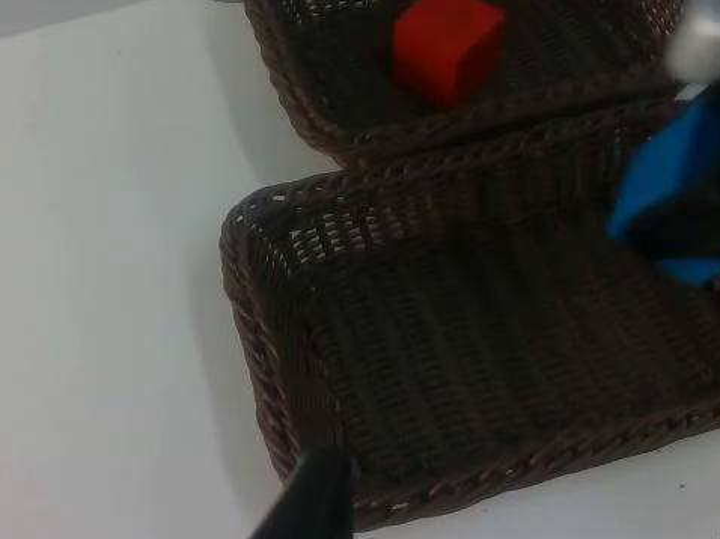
Pixel [517, 6] lies at a distance from the desk near [57, 255] of about 35.2 cm.
The distance of the red cube near [446, 41] from pixel [365, 185] is about 11.6 cm.
The red cube near [446, 41] is at a depth of 55.3 cm.
Seen from the camera, pixel [490, 258] lies at a depth of 53.5 cm.
Between pixel [8, 461] and pixel [110, 523], the distance is 6.5 cm.
The desk near [57, 255] is at a depth of 55.3 cm.
